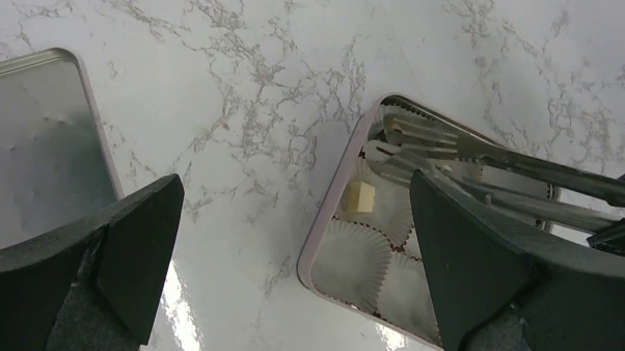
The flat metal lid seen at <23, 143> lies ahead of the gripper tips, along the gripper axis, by 0.14 m.
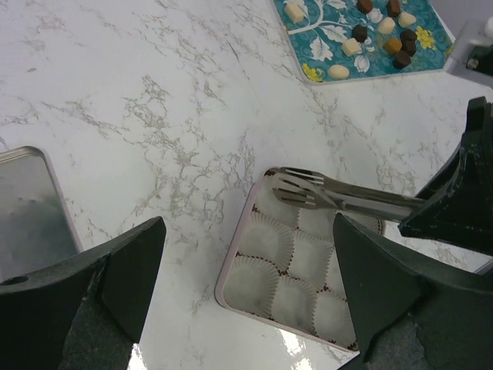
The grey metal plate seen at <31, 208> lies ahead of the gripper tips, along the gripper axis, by 0.13 m.
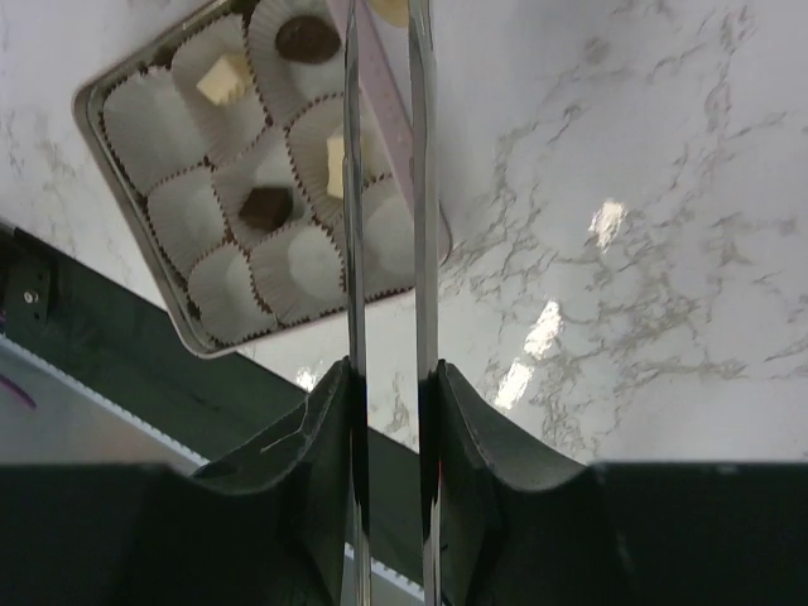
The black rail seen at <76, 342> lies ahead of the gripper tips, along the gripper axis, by 0.18 m.
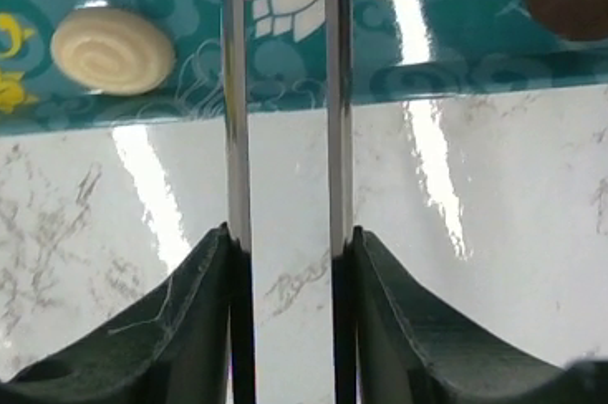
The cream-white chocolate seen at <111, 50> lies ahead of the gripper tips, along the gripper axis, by 0.08 m.
